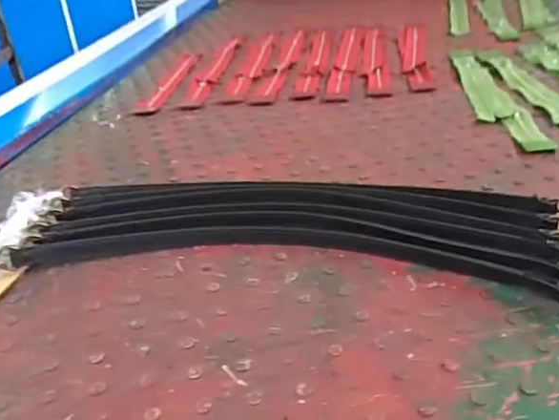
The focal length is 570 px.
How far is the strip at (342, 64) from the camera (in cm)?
93.1
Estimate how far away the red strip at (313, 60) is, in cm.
95.1
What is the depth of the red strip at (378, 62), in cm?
92.0
